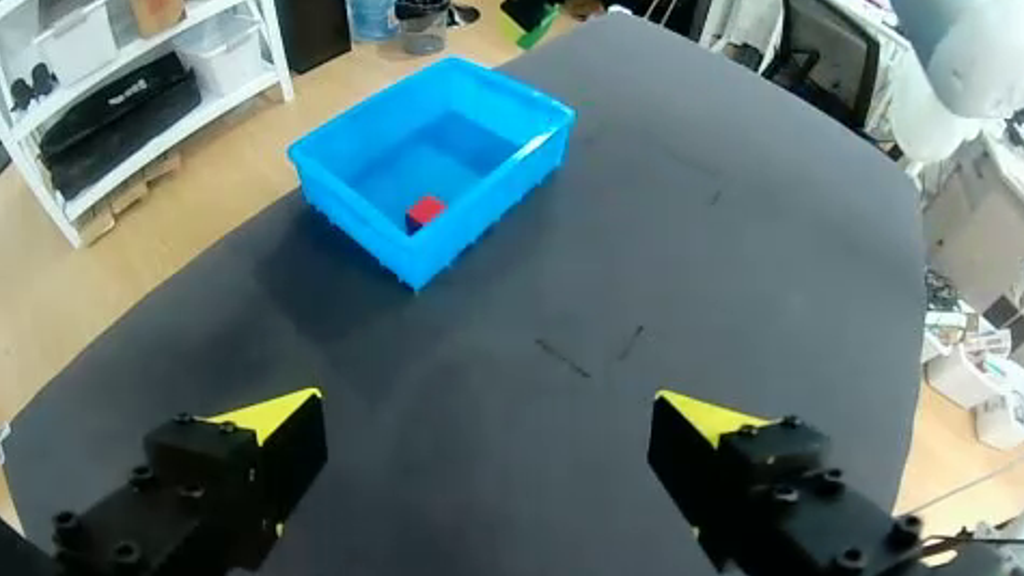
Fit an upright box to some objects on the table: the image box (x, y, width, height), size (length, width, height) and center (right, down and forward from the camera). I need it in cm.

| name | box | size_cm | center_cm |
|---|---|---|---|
| blue plastic bin | [289, 58, 287, 233] | [23.9, 18.4, 7.1] | [-7.3, -12.4, 41.1] |

